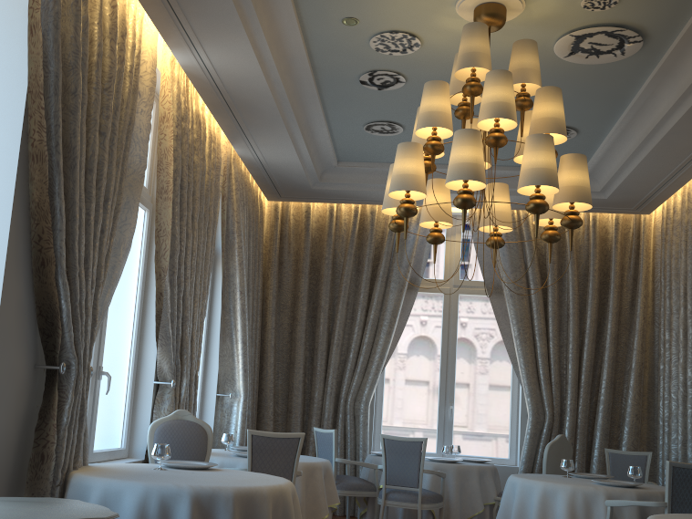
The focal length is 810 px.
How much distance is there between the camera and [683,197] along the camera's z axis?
31.4ft

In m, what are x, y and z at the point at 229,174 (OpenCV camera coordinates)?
(-1.33, -0.96, 9.17)

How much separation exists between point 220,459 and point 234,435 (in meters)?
2.36

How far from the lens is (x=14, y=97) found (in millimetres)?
4563

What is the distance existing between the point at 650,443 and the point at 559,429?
46.6 inches

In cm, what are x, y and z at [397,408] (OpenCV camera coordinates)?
(110, 315, 1708)

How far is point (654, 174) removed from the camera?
352 inches

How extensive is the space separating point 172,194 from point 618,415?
646 cm

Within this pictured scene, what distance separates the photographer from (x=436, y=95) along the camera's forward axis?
5588mm

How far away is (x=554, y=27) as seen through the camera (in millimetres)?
6370

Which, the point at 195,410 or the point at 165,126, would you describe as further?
the point at 195,410

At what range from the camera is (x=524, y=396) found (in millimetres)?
10460

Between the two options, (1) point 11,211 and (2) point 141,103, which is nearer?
(1) point 11,211

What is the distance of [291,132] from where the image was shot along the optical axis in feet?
27.4

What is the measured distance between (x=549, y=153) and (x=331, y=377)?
580 cm

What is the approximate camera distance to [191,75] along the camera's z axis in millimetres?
6947

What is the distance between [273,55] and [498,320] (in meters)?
5.27

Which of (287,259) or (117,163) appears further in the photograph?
(287,259)

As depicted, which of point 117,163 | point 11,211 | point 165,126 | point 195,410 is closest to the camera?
point 11,211

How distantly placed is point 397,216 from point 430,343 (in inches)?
469

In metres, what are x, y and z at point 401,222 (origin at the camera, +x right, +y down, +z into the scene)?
(0.40, -0.27, 5.90)

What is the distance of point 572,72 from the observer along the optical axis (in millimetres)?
7140

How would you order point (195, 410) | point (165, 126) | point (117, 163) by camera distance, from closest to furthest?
point (117, 163)
point (165, 126)
point (195, 410)
